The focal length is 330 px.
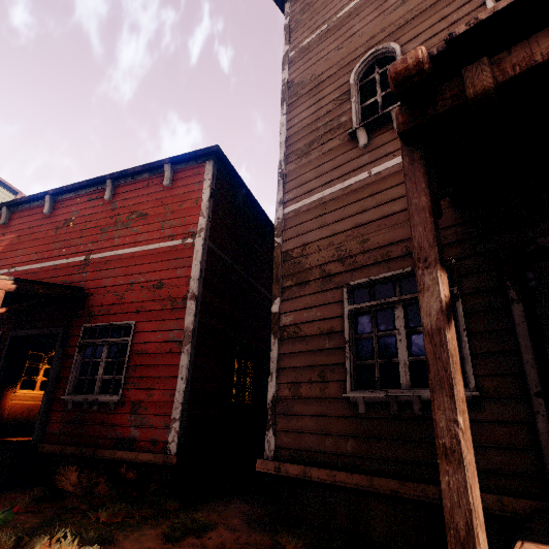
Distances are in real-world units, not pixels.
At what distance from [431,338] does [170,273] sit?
5.77m

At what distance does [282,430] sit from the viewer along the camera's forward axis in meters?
4.47

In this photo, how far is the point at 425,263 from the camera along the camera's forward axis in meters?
2.02

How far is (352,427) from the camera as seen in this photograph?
3839 millimetres

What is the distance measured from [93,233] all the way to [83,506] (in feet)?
19.1

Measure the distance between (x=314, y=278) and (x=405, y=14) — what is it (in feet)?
14.9

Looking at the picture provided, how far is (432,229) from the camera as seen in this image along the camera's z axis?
207cm

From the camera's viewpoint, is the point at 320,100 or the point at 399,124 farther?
the point at 320,100

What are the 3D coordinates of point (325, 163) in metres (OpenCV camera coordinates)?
(0.87, -1.85, 5.67)

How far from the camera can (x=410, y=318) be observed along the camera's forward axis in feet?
32.8

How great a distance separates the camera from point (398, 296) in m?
3.97

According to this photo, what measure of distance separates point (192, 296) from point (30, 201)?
21.9ft

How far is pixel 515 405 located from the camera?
292 centimetres

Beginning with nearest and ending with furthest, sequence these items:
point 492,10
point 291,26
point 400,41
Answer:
point 492,10 → point 400,41 → point 291,26

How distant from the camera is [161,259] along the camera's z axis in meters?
7.00

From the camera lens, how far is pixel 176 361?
5903 mm

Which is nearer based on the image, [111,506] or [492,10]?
[492,10]

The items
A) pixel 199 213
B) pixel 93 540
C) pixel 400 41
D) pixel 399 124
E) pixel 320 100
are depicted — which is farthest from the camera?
pixel 199 213

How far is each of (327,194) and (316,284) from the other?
4.97ft

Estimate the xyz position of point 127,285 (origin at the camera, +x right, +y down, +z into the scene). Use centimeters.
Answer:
(-312, 25, 710)

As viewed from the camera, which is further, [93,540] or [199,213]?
[199,213]

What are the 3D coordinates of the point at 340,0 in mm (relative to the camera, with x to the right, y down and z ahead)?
(1326, -5459, 6922)

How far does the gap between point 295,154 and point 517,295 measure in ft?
14.6
